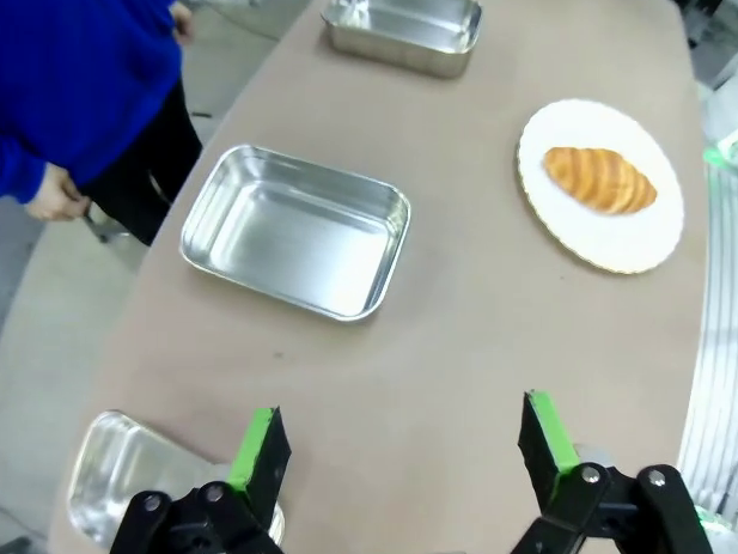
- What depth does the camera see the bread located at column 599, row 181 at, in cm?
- 40.0 centimetres
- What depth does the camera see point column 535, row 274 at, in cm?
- 40.4 centimetres
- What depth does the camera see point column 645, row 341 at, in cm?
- 38.4 centimetres
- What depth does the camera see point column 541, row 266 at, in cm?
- 40.7 centimetres
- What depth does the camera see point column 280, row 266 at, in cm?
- 40.1 centimetres
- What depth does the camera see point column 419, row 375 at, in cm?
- 37.4 centimetres
